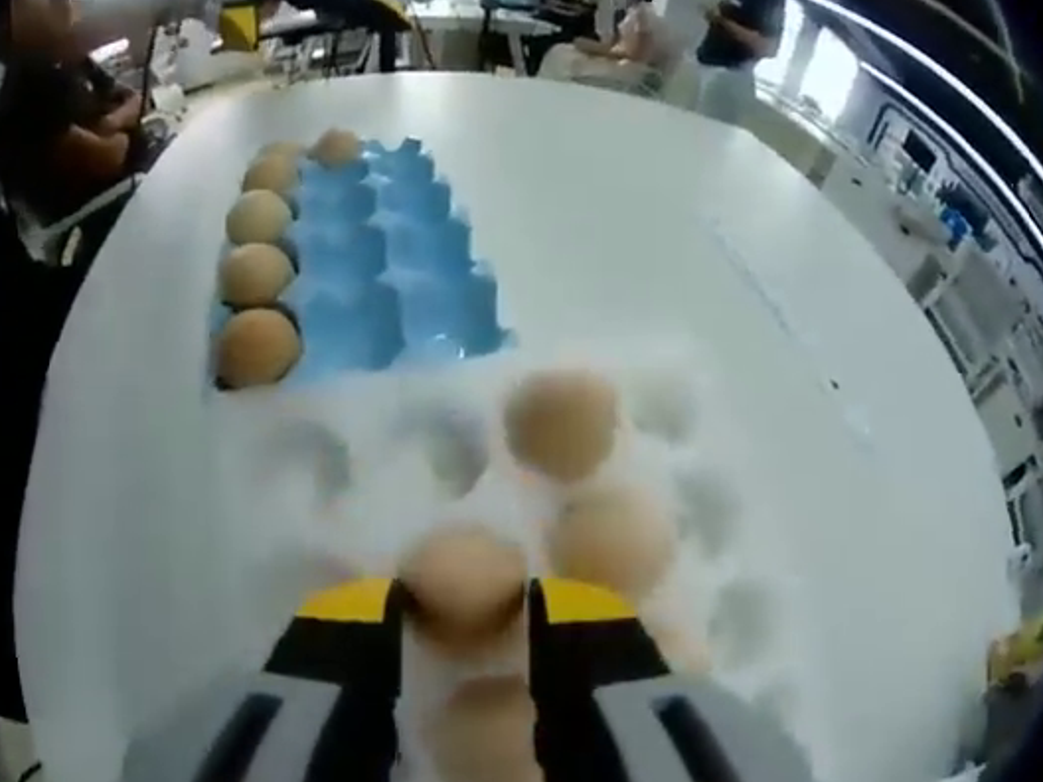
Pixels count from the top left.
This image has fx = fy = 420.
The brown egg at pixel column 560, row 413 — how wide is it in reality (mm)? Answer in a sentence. The brown egg at pixel column 560, row 413 is roughly 41 mm across.
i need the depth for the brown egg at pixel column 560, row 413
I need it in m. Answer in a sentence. From the lens, the brown egg at pixel column 560, row 413 is about 0.144 m away.
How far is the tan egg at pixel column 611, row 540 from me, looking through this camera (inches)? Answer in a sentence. In camera coordinates, the tan egg at pixel column 611, row 540 has a depth of 4.8 in.
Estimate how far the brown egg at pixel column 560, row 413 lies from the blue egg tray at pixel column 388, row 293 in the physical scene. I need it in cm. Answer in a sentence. The estimated distance from the brown egg at pixel column 560, row 413 to the blue egg tray at pixel column 388, row 293 is 9.7 cm.
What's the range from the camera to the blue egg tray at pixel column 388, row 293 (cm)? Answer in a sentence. Along the camera's viewing axis, the blue egg tray at pixel column 388, row 293 is 18.6 cm out.
